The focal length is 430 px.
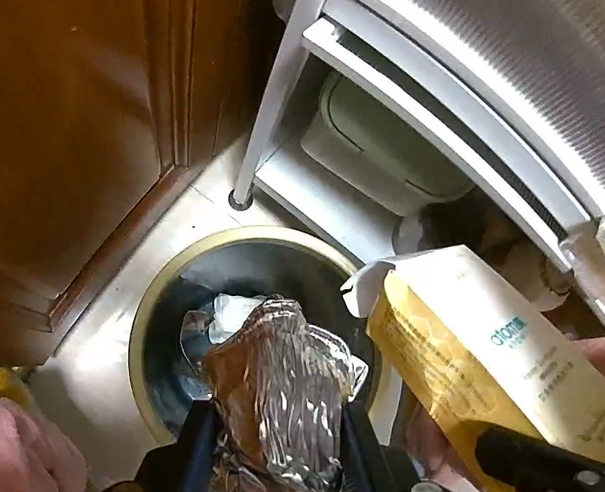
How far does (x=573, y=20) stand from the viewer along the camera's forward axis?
0.165 metres

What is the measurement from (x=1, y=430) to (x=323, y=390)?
0.393 m

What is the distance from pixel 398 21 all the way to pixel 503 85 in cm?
7.5

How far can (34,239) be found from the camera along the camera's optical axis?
11.34 inches

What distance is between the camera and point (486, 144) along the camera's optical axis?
0.266 metres

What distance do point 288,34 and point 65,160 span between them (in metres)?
0.185

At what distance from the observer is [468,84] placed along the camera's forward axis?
245mm

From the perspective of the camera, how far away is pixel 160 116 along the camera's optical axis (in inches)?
13.57

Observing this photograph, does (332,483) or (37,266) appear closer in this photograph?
(332,483)

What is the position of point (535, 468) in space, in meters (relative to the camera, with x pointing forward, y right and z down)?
(0.113, 0.080, 0.071)

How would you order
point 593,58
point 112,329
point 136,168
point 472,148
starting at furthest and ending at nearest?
point 112,329 → point 136,168 → point 472,148 → point 593,58

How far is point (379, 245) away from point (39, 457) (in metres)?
0.489

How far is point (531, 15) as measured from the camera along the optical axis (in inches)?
7.11

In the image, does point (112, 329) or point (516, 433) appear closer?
point (516, 433)

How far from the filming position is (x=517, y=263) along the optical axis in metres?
0.441

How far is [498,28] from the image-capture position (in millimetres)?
202

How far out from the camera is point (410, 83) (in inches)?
10.82

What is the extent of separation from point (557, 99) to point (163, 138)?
333mm

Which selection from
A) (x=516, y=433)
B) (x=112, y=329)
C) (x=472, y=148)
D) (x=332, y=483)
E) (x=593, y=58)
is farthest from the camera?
(x=112, y=329)

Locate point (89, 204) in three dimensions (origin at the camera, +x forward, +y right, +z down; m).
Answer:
(0.341, -0.186, -0.041)

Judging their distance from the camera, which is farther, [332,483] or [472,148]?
[472,148]

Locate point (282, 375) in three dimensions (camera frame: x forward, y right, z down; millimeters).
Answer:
(119, -6, 37)

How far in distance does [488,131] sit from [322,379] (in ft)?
0.697
